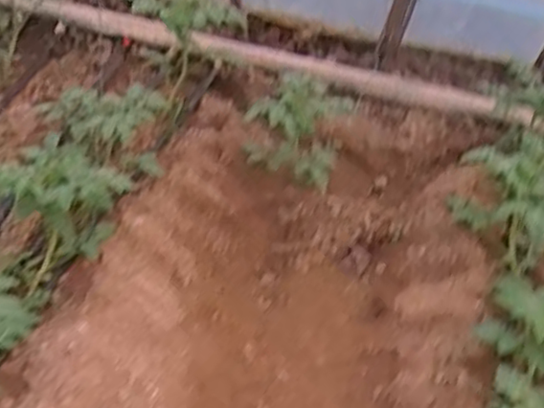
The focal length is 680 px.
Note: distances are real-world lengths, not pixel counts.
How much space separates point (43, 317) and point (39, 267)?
0.14 metres

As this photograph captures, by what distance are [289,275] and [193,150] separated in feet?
1.50

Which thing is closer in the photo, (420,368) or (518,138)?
(420,368)

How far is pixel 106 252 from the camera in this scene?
1.70 meters

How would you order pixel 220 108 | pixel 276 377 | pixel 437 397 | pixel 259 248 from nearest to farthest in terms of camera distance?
pixel 437 397
pixel 276 377
pixel 259 248
pixel 220 108

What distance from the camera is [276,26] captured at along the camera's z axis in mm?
2546

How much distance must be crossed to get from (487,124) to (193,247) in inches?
42.31

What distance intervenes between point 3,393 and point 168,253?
50.1cm

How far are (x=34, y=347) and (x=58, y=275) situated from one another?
0.21 m

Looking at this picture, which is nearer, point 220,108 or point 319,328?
point 319,328

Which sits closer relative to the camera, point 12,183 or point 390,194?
point 12,183

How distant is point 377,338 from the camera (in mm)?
1716

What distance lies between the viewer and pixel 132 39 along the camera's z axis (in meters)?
2.27

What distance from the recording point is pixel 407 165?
6.961 ft

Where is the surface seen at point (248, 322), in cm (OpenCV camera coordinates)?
(-6.1, 30.7, 176.9)

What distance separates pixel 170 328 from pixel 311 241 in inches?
19.69

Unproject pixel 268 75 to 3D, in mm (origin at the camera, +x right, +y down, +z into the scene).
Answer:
(-11, -426, 2237)

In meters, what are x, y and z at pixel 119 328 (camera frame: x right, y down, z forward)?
(-0.357, 0.292, 1.606)

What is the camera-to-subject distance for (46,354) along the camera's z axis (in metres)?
1.51

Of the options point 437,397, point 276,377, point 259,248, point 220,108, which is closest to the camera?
point 437,397

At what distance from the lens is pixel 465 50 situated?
2421mm

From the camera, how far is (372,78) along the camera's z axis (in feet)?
7.38

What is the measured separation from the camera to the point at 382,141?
85.09 inches
